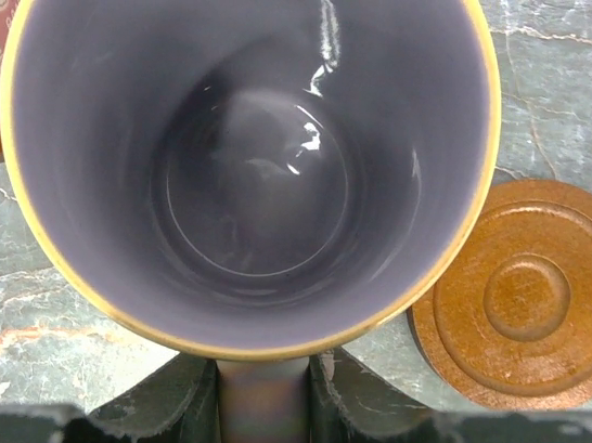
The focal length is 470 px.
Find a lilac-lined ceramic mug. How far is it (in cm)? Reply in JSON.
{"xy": [248, 140], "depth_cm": 13.4}
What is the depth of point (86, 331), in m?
0.225
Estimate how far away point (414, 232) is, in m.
0.093
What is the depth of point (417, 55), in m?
0.092
